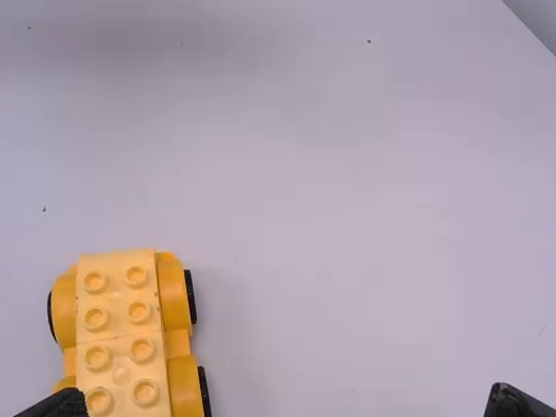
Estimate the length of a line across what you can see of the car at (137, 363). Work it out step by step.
Physical size: about 5.1 cm
Endpoints: (65, 374), (193, 356)
Size in the image = sqrt((193 - 65)^2 + (374 - 356)^2) = 129 px
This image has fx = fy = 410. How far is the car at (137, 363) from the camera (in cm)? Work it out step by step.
Distance = focal length * physical size / size in the image = 410 * 5.1 / 129 = 16.2 cm
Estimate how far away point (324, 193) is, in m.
0.258
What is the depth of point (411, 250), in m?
0.245
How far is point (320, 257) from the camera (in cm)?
23.4
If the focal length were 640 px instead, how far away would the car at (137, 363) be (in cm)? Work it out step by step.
Distance = focal length * physical size / size in the image = 640 * 5.1 / 129 = 25.3 cm
